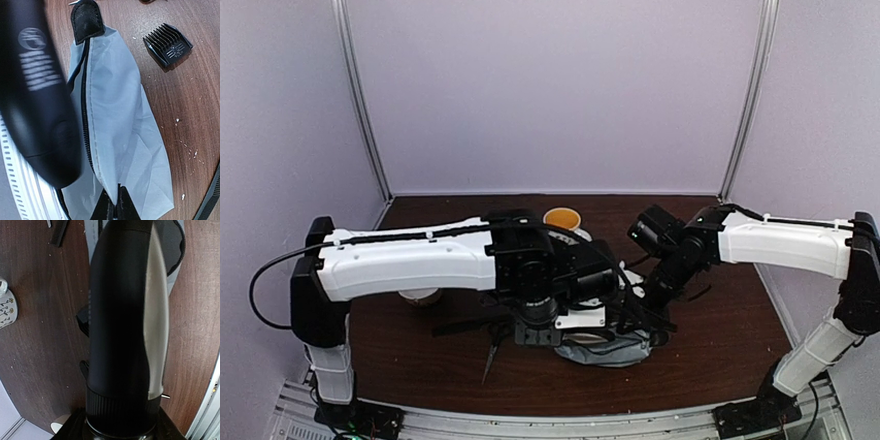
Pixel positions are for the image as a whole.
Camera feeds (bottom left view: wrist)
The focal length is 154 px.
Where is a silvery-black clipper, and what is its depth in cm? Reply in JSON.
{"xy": [122, 320], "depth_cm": 5.5}
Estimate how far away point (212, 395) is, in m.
0.223
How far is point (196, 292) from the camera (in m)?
0.176
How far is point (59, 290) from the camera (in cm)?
24.3
